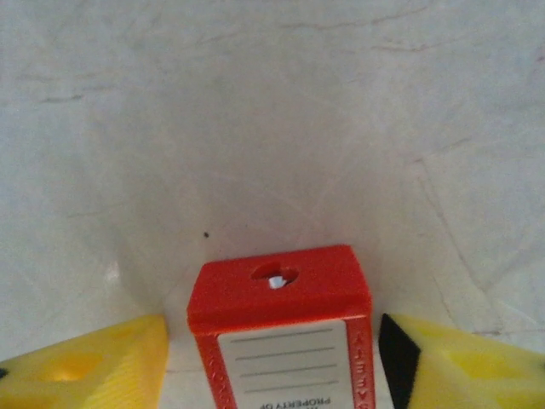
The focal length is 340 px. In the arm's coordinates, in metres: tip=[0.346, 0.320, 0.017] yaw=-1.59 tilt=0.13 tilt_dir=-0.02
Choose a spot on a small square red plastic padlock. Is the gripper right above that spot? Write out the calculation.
Small square red plastic padlock: at (278, 321)
Going straight down, the gripper lands at: (273, 331)
Offset right in the image ≈ 0.002 m
Offset up in the image ≈ 0.019 m
Image right, in the arm's axes = (cos(yaw), sin(yaw)) = (cos(-1.59), sin(-1.59)) = (-0.019, -1.000)
Image up, in the arm's axes = (-sin(yaw), cos(yaw)) = (1.000, -0.019)
Move = offset right · image right + offset up · image up = 0.002 · (-0.019, -1.000) + 0.019 · (1.000, -0.019) = (0.019, -0.002) m
Target = tip + move = (0.346, 0.320) + (0.019, -0.002) = (0.365, 0.318) m
Distance to move = √(0.019² + (-0.002)²) = 0.019 m
Lined up (within 0.02 m)? 0.019 < 0.02, so yes
